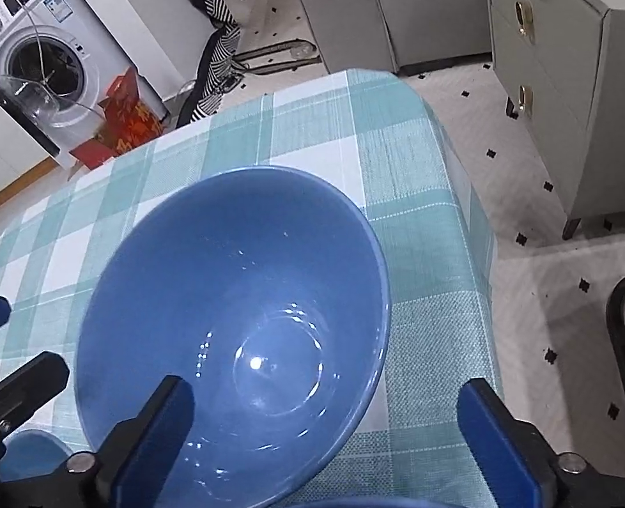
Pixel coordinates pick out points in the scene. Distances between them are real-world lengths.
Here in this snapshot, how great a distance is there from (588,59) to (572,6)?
6.6cm

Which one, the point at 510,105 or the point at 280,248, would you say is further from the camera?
the point at 510,105

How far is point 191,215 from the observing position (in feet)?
0.70

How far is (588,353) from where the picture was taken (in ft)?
1.70

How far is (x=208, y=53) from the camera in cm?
140.0

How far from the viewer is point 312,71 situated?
118.6cm

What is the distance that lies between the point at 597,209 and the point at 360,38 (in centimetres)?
70.8

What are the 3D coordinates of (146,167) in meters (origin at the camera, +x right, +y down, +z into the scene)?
(-0.186, -0.099, 0.405)

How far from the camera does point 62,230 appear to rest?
41.9cm

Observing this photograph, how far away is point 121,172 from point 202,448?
356 mm

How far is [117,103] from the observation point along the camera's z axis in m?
1.07

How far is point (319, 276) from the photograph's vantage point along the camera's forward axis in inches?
7.79

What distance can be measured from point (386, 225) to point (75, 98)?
146.3 cm

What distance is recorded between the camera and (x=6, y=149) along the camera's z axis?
4.843 feet

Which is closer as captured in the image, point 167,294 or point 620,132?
point 167,294

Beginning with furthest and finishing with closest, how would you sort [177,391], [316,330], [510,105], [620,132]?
[510,105], [620,132], [316,330], [177,391]

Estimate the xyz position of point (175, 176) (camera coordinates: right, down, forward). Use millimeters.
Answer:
(-137, -79, 372)

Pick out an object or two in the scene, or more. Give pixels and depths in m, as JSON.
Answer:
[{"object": "washing machine", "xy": [45, 50], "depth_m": 0.996}]
